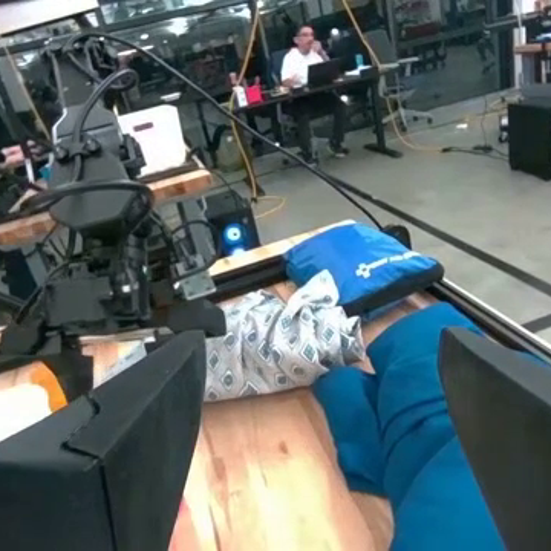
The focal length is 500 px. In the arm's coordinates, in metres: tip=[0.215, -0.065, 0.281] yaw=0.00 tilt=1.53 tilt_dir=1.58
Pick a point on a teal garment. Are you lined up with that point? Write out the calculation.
Teal garment: pixel (400, 450)
Where the gripper would land if lowered vertically: below the picture
Gap right in the picture ≈ 0.024 m
Gap up in the picture ≈ 0.216 m
Picture right, in the arm's axes = (cos(yaw), sin(yaw)) = (cos(0.00), sin(0.00)) = (1.000, 0.000)
Picture up, in the arm's axes = (-sin(yaw), cos(yaw)) = (0.000, 1.000)
Move = gap right × picture right + gap up × picture up = 0.024 × (1.000, 0.000) + 0.216 × (0.000, 1.000) = (0.024, 0.216) m
New position = tip + move = (0.215, -0.065) + (0.024, 0.216) = (0.239, 0.151) m
Distance to move = √(0.024² + 0.216²) = 0.217 m
Lined up (within 0.02 m)? 0.217 ≥ 0.02, so no
